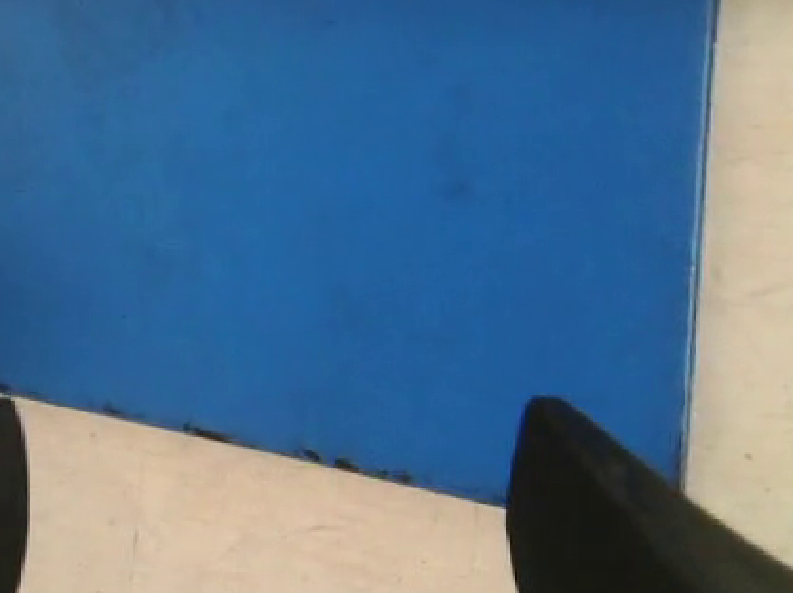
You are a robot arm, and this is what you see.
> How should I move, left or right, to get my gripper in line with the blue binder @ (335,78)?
Right.
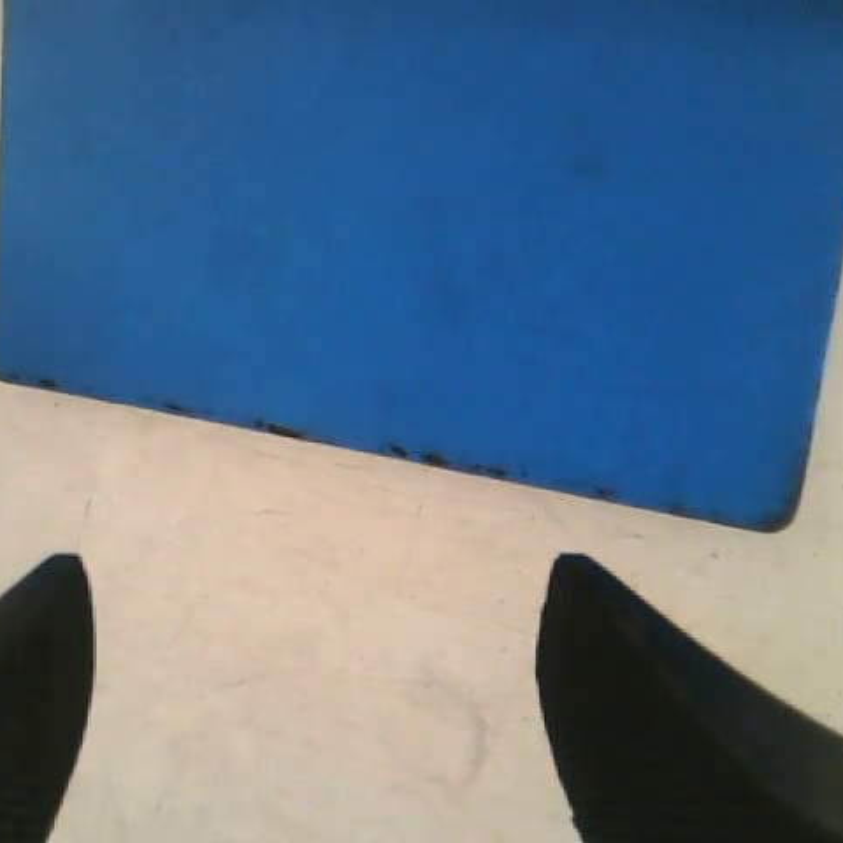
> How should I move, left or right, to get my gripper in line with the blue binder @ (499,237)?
Right.
